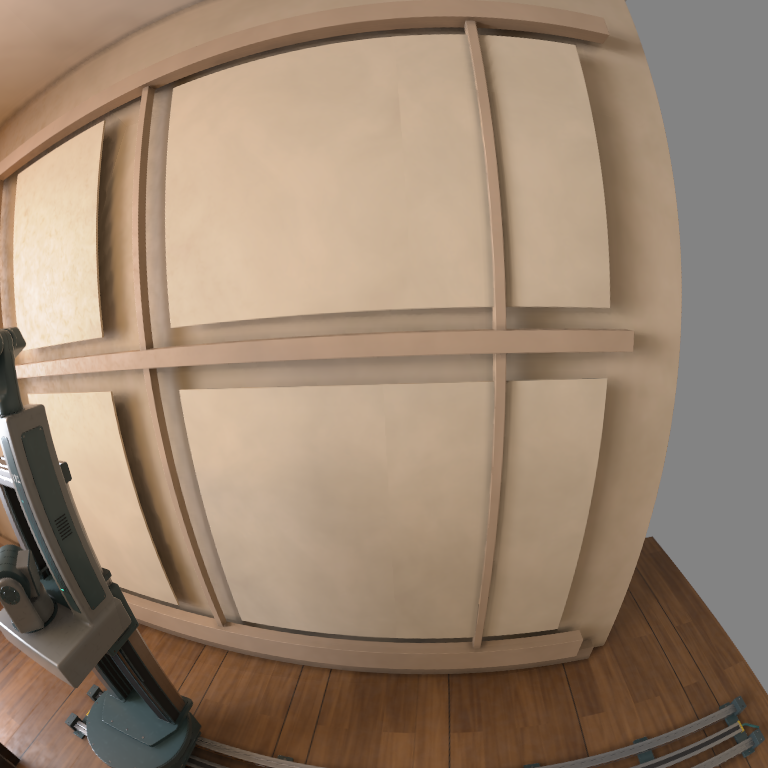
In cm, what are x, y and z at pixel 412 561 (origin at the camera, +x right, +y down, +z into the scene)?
(9.4, 58.5, 116.1)

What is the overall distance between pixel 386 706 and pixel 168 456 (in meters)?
1.302

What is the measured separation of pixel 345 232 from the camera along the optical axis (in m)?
0.950

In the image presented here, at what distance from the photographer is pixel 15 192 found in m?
1.069

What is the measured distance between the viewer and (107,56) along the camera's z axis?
0.892 metres

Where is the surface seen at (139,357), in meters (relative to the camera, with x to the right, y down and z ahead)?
(-0.802, -0.087, 1.071)

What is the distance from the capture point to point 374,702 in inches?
46.44

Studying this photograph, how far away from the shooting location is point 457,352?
96.9 cm

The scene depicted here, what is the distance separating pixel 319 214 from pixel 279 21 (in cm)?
70.8

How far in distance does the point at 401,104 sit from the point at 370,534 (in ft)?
4.216

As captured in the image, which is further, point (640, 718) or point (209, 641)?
point (209, 641)

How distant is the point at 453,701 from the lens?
115.7cm

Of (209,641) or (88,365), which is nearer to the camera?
(88,365)

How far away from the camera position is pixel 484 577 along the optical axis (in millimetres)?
1135

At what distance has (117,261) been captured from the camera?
1098 millimetres

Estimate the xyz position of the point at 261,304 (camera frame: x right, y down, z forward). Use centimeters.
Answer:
(-34.4, -22.3, 101.7)

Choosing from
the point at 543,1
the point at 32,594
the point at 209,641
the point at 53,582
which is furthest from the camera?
the point at 209,641

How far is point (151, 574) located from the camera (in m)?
1.344

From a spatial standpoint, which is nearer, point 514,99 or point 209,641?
point 514,99

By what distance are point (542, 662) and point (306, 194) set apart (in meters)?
1.978

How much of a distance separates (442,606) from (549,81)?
1.743m

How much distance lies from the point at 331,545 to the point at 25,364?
1.542 m

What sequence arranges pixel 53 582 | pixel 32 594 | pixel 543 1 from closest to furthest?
pixel 32 594, pixel 53 582, pixel 543 1
